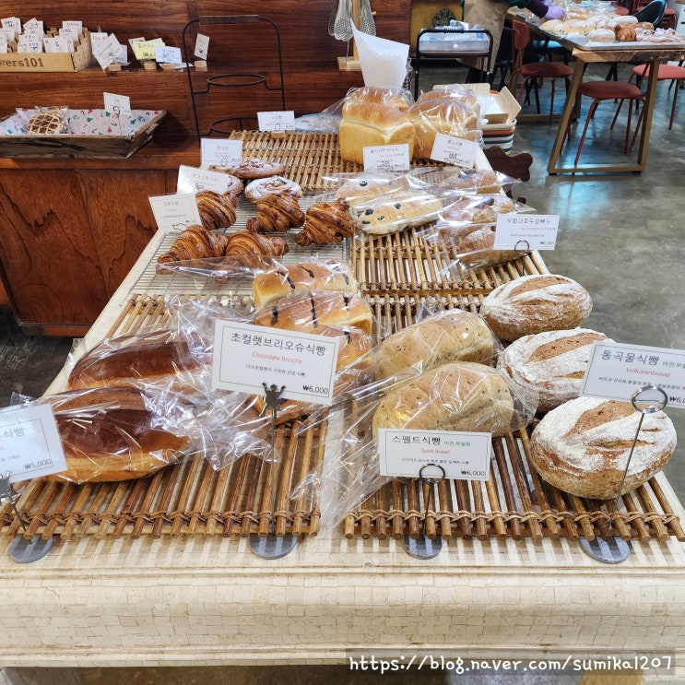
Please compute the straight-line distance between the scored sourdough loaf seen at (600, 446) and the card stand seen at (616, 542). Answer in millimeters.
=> Around 106 millimeters.
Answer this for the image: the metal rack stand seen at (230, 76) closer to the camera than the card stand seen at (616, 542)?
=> nope
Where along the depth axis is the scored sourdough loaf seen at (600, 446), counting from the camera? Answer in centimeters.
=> That's 95.5 centimeters.
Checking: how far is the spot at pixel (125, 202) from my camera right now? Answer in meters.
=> Close to 2.201 meters.
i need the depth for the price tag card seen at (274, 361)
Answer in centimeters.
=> The camera is 92.9 centimeters from the price tag card seen at (274, 361).
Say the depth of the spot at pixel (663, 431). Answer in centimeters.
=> Close to 96.9 centimeters.
